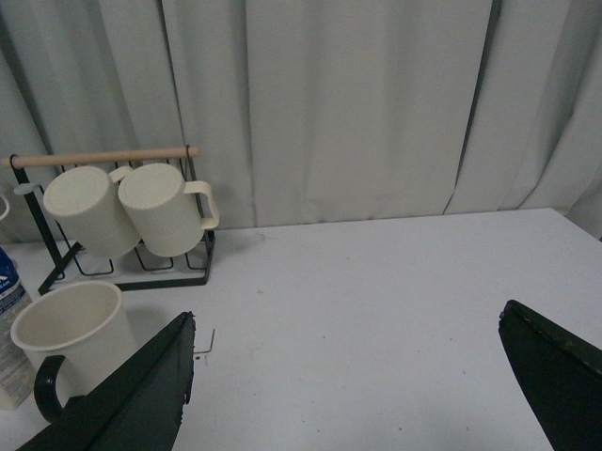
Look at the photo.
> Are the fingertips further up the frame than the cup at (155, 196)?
No.
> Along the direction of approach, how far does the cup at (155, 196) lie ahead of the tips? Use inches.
12.3 inches.
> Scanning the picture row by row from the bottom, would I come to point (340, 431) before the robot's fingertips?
Yes.
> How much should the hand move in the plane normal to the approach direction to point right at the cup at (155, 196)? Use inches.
Left by 6.9 inches, down by 4.4 inches.
